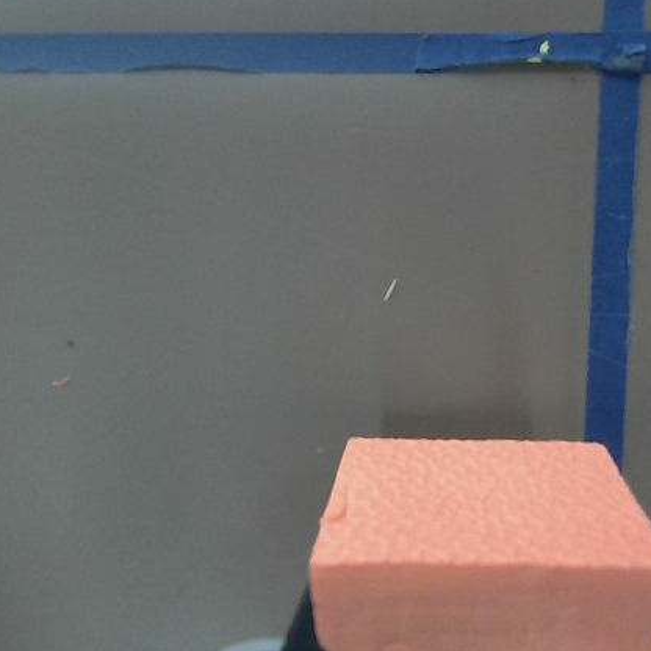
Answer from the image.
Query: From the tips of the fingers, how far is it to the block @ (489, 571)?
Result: 1.7 inches.
